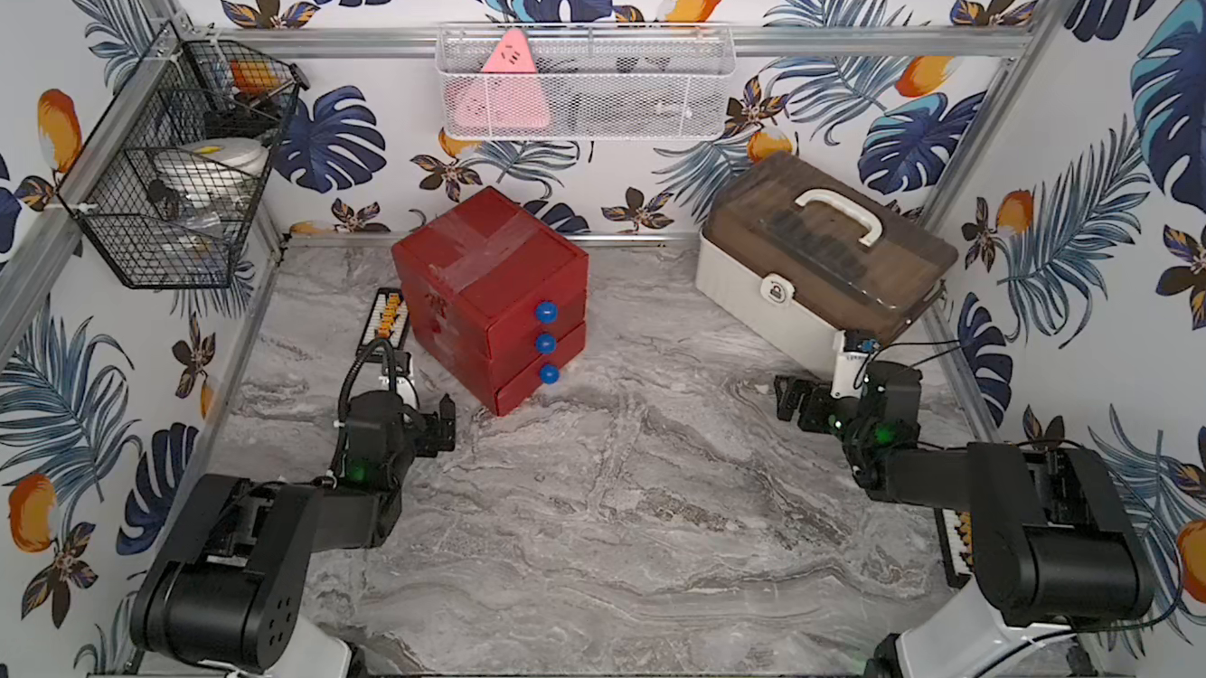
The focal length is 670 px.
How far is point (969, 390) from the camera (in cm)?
110.1
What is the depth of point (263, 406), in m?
1.019
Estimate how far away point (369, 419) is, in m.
0.725
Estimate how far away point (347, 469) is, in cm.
74.6
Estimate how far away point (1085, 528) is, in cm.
51.9
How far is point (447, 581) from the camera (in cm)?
86.2
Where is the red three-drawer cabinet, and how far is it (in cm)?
(498, 299), 87.0 cm
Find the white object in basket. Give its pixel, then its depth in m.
(221, 172), 0.815 m
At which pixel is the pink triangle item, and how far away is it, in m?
(499, 98), 0.895 m
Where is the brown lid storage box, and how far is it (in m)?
(783, 243), 0.952 m
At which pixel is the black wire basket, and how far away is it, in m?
(169, 186), 0.835 m
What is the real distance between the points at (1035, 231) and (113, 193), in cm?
120.4
